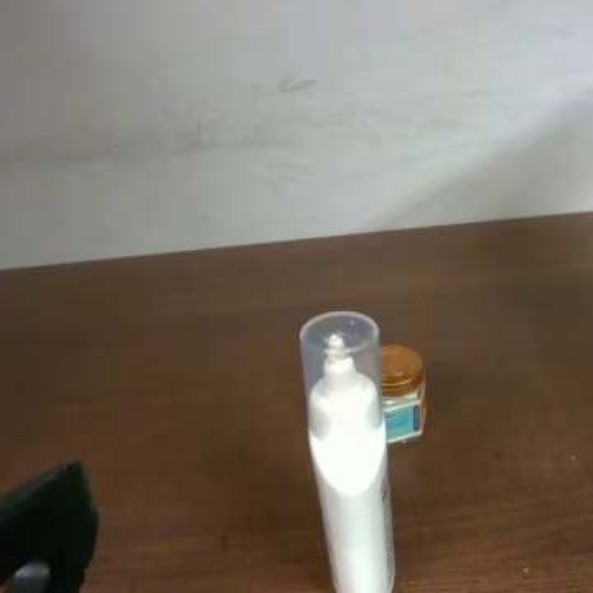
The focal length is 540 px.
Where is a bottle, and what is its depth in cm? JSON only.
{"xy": [340, 335], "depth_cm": 19.2}
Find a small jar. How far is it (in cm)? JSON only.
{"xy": [401, 361], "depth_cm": 31.8}
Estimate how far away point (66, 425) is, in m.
0.380
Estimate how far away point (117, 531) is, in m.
0.297
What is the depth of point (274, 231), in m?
0.630
